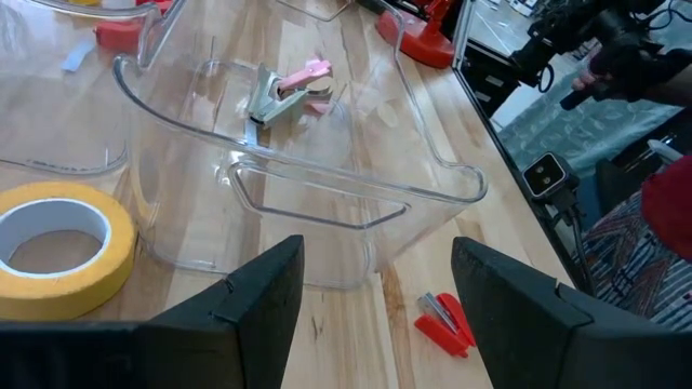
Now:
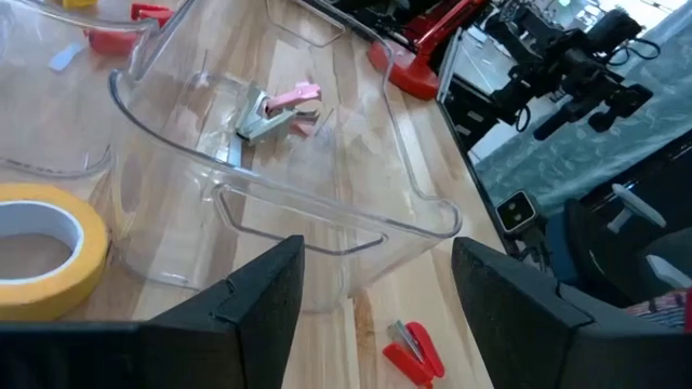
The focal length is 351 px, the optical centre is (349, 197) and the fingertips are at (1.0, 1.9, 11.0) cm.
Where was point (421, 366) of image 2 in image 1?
[454, 337]
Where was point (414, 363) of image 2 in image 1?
[447, 334]
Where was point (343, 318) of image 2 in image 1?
[371, 293]
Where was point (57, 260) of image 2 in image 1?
[89, 253]
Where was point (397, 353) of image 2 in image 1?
[429, 325]
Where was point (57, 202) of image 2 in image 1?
[83, 198]
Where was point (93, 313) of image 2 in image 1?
[129, 302]
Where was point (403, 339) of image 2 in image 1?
[435, 311]
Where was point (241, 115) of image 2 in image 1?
[253, 98]
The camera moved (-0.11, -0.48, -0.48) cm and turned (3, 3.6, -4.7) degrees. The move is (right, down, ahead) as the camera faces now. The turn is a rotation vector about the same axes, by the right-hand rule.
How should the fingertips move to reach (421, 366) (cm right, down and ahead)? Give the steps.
Match in image 1: (454, 337)
Lens distortion: small
Corrected for the turn = (454, 337) rotated by (-3, -3.6, 4.7) degrees = (420, 364)
Parallax in y = 364 - 366 = -2 px, too small to triangulate
Depth by eye ≈ 24.1 cm
Right of the camera = (x - centre x) × depth / focal length = (421 - 349) × 24.1 / 351 = 4.9 cm
Down from the camera = (y - centre y) × depth / focal length = (366 - 197) × 24.1 / 351 = 11.6 cm
From the fingertips = (right, down, depth) - fingertips = (4.9, 11.6, 24.1) - (1.0, 1.9, 11.0) = (3.9, 9.7, 13.1) cm
If I closed now, would that point be between the fingertips? no
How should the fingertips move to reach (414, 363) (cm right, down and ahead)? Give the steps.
Match in image 1: (447, 334)
Lens distortion: small
Corrected for the turn = (447, 334) rotated by (-3, -3.6, 4.7) degrees = (413, 360)
Parallax in y = 360 - 363 = -3 px, too small to triangulate
Depth by eye ≈ 24.1 cm
Right of the camera = (x - centre x) × depth / focal length = (414 - 349) × 24.1 / 351 = 4.5 cm
Down from the camera = (y - centre y) × depth / focal length = (363 - 197) × 24.1 / 351 = 11.4 cm
From the fingertips = (right, down, depth) - fingertips = (4.5, 11.4, 24.1) - (1.0, 1.9, 11.0) = (3.5, 9.5, 13.1) cm
If I closed now, would that point be between the fingertips? no
